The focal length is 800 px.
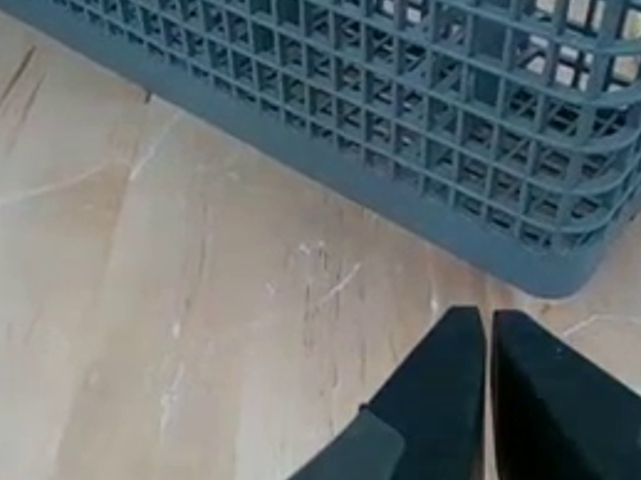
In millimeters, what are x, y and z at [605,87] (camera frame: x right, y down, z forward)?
(70, -37, 189)

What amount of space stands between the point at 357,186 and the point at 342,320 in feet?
0.165

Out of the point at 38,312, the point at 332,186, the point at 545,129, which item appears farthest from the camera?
the point at 332,186

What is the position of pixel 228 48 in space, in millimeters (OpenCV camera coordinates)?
(-29, -62, 264)

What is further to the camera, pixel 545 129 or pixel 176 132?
pixel 176 132

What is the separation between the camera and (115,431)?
0.697ft

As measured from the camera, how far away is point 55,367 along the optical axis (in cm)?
22.8

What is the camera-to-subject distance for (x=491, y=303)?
238 millimetres

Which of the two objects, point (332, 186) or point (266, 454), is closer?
point (266, 454)

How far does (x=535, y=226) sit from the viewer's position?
22.4 cm

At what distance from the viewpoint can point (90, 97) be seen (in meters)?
0.316

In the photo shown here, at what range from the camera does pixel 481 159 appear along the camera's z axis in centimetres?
21.8

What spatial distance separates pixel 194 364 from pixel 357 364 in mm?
44

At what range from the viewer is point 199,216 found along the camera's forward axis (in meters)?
0.268

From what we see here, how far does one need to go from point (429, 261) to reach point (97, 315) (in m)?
0.099

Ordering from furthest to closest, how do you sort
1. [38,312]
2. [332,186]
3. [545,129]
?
[332,186], [38,312], [545,129]

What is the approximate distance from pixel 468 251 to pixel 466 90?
2.29 inches

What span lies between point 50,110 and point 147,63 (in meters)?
0.040

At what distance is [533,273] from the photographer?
23.4cm

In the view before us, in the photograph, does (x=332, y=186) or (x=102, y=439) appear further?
(x=332, y=186)

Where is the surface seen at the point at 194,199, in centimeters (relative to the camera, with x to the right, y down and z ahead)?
(-4.1, -1.4, 27.4)

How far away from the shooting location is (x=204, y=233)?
0.861 feet

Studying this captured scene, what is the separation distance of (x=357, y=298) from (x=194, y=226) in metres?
0.060
